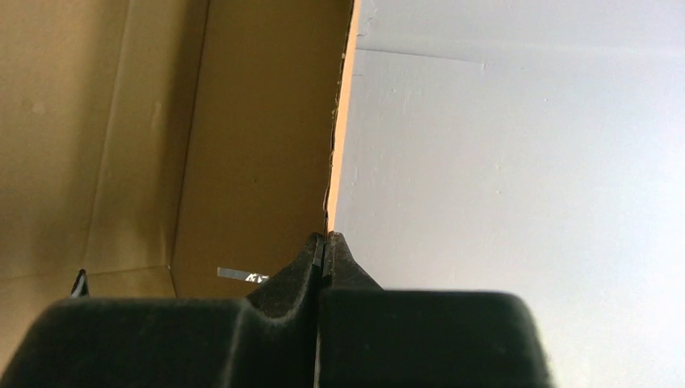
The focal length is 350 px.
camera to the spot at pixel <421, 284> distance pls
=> 62.1cm
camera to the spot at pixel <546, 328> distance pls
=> 60.0cm
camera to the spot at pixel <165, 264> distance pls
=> 20.3cm
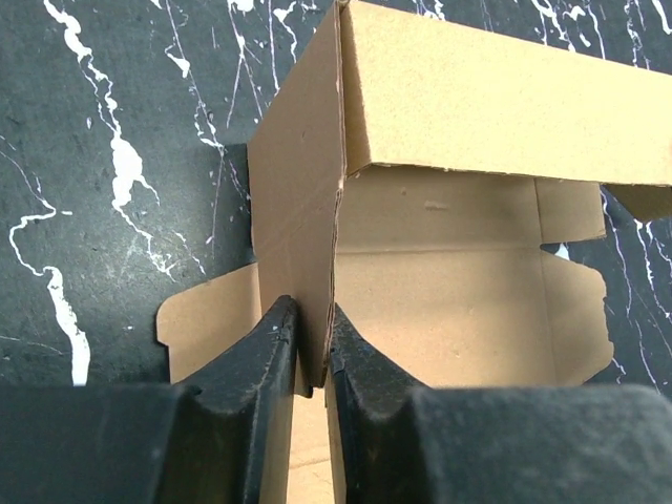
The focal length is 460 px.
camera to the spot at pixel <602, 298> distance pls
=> 29.5cm
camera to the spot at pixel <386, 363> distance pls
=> 9.3cm
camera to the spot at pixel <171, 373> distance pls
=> 17.3cm
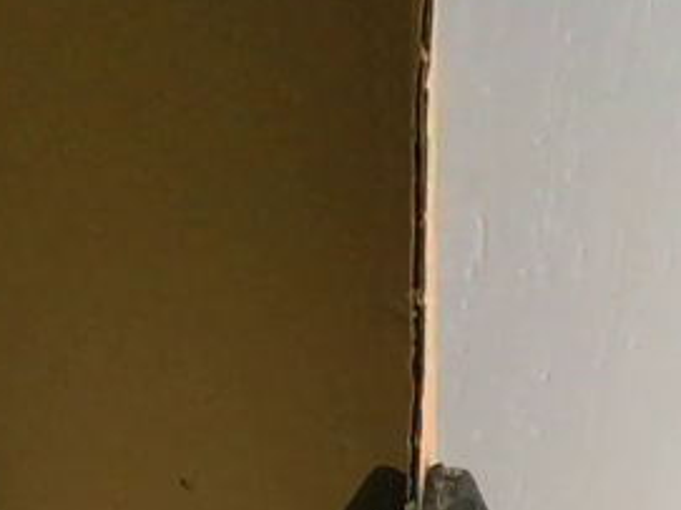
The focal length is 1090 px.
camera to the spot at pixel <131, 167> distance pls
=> 15.8cm
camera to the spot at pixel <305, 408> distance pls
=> 16.5cm
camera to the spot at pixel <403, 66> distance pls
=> 14.1cm
